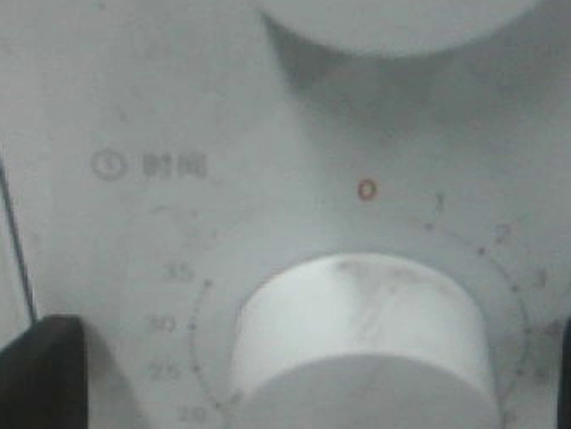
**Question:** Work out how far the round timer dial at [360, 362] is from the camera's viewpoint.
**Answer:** 105 millimeters

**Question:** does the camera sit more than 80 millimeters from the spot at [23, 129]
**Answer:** yep

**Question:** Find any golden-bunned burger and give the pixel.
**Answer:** No golden-bunned burger in view, so I can't say.

